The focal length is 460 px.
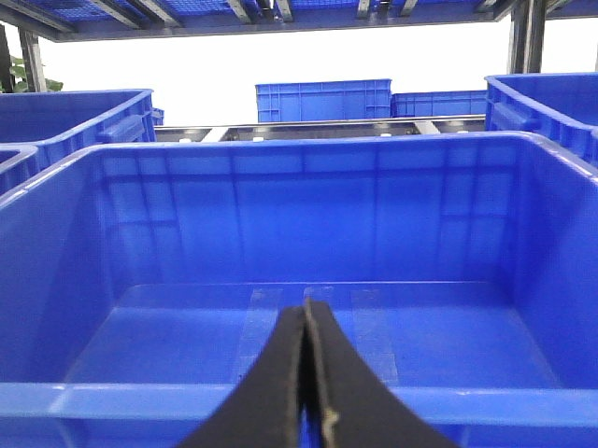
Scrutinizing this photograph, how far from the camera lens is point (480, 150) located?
0.431 meters

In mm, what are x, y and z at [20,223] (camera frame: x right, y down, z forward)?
(-202, 8, 340)

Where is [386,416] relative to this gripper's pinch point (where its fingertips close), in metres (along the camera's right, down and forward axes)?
(0.010, -0.002, -0.049)

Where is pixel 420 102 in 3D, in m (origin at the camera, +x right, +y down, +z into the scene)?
(0.483, -0.433, 1.799)

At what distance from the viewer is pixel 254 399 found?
73 mm

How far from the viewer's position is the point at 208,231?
1.574 feet

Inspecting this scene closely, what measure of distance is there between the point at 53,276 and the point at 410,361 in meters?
0.306

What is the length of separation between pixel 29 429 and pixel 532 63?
1.900 meters

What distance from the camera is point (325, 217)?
1.524ft

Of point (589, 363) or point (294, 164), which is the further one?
point (294, 164)

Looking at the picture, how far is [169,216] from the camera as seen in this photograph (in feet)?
1.558

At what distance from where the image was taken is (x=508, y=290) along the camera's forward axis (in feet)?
1.511

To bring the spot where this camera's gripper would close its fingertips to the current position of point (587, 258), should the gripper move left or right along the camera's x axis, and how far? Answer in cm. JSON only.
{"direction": "right", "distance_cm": 20.2}

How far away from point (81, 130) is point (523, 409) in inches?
20.54

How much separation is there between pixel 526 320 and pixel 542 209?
105 mm

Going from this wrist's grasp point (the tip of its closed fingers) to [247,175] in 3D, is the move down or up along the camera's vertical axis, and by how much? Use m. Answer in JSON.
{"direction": "up", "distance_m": 0.069}

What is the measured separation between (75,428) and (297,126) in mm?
996

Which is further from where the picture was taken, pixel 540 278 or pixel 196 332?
pixel 196 332

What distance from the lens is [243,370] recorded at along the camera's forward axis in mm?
395

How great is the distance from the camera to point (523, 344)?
1.323ft

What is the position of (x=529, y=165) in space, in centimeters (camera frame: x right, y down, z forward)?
(20.8, -4.2, 41.3)

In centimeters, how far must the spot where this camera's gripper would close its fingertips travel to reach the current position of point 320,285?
38.1

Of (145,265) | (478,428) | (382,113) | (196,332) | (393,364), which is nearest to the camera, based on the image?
(478,428)

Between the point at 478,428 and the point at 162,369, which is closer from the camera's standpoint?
the point at 478,428

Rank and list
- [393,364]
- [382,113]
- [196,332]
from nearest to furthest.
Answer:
[393,364]
[196,332]
[382,113]

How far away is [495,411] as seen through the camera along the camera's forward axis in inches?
5.99

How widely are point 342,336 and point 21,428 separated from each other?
0.464 feet
